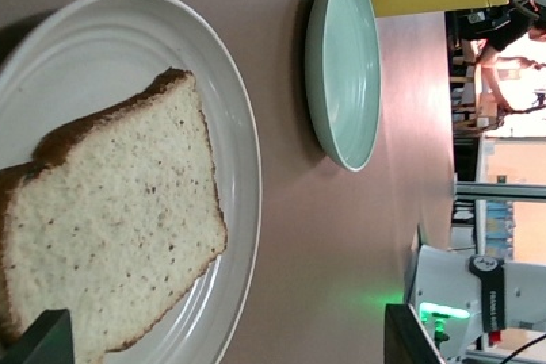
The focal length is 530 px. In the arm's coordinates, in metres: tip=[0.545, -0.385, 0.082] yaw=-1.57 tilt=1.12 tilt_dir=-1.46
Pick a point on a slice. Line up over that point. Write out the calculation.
Slice: at (103, 229)
Going straight down, the gripper lands at: (64, 288)
Gap right in the picture ~ 0.021 m
Gap up in the picture ~ 0.019 m
Picture right, in the arm's axes = (cos(yaw), sin(yaw)) = (cos(-1.57), sin(-1.57)) = (0.001, -1.000)
Picture up, in the arm's axes = (-sin(yaw), cos(yaw)) = (1.000, 0.001)
Move = gap right * picture right + gap up * picture up = 0.021 * (0.001, -1.000) + 0.019 * (1.000, 0.001) = (0.019, -0.021) m
Target = tip + move = (0.545, -0.385) + (0.019, -0.021) = (0.564, -0.406) m
Length of the move = sqrt(0.019**2 + (-0.021)**2) = 0.028 m
Lined up already (within 0.02 m)? 0.028 >= 0.02, so no
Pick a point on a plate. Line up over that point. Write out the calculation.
Plate: at (340, 62)
Going straight down, the gripper lands at: (64, 288)
Gap right in the picture ~ 0.392 m
Gap up in the picture ~ 0.124 m
Picture right, in the arm's axes = (cos(yaw), sin(yaw)) = (cos(-1.57), sin(-1.57)) = (0.001, -1.000)
Picture up, in the arm's axes = (-sin(yaw), cos(yaw)) = (1.000, 0.001)
Move = gap right * picture right + gap up * picture up = 0.392 * (0.001, -1.000) + 0.124 * (1.000, 0.001) = (0.124, -0.392) m
Target = tip + move = (0.545, -0.385) + (0.124, -0.392) = (0.669, -0.777) m
Length of the move = sqrt(0.124**2 + (-0.392)**2) = 0.411 m
Lined up already (within 0.02 m)? 0.411 >= 0.02, so no
